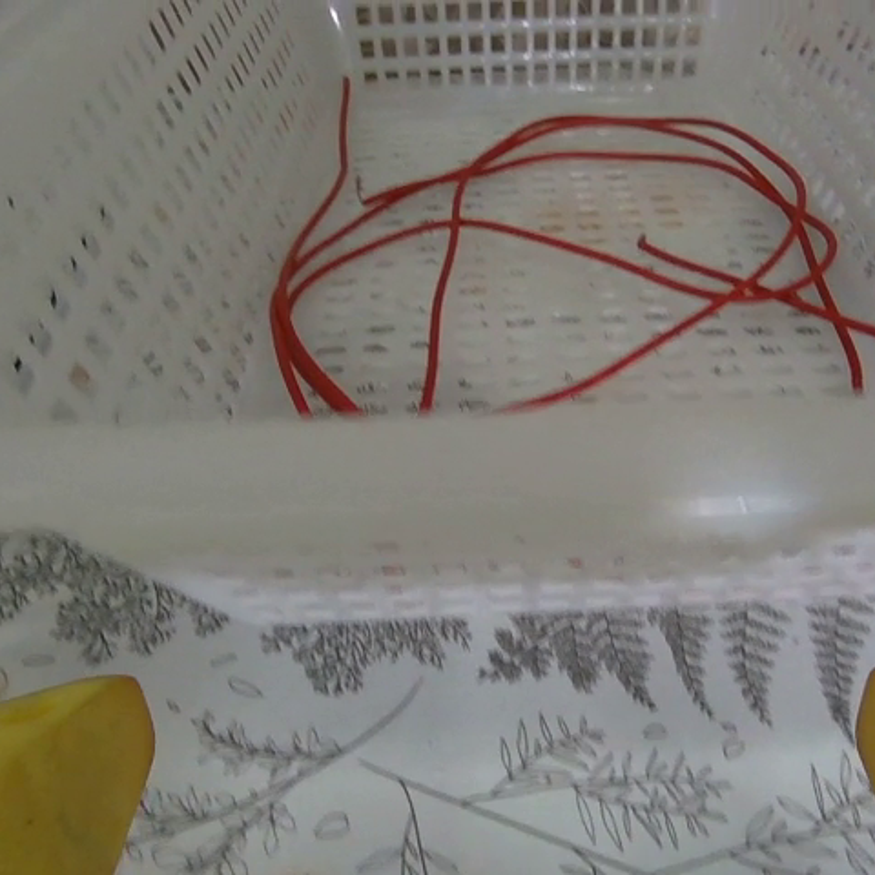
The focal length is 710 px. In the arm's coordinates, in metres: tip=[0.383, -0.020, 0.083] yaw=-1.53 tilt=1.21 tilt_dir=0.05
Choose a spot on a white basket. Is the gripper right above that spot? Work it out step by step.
White basket: pixel (123, 159)
Spot straight below the gripper: (504, 708)
Gap right in the picture: about -0.090 m
Gap up in the picture: about 0.130 m
Picture right, in the arm's axes = (cos(yaw), sin(yaw)) = (cos(-1.53), sin(-1.53)) = (0.041, -0.999)
Picture up, in the arm's axes = (-sin(yaw), cos(yaw)) = (0.999, 0.041)
Move = gap right * picture right + gap up * picture up = -0.090 * (0.041, -0.999) + 0.130 * (0.999, 0.041) = (0.126, 0.095) m
Goal = tip + move = (0.383, -0.020) + (0.126, 0.095) = (0.509, 0.075) m
Length of the move = sqrt(0.126^2 + 0.095^2) = 0.158 m
Lined up (within 0.02 m)? 0.158 >= 0.02, so no
